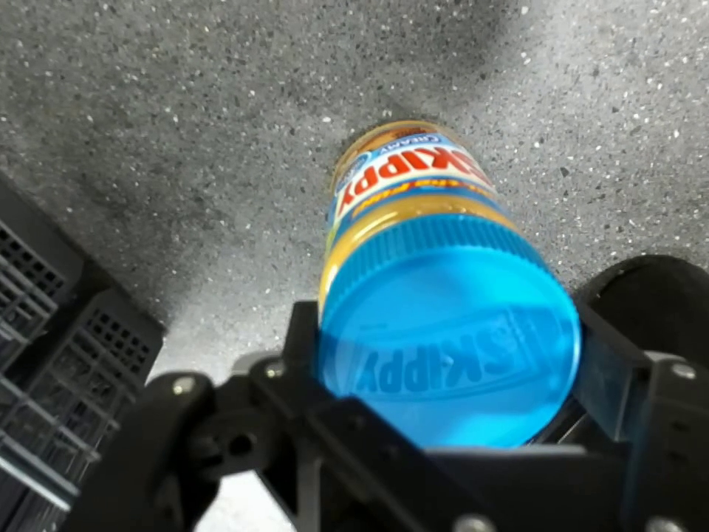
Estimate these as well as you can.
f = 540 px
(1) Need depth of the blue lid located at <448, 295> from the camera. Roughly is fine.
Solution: Roughly 15 cm from the viewpoint.
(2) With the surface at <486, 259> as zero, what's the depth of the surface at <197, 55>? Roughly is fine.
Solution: 10 cm farther.
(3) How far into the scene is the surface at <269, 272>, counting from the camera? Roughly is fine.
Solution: Looks like 30 cm.
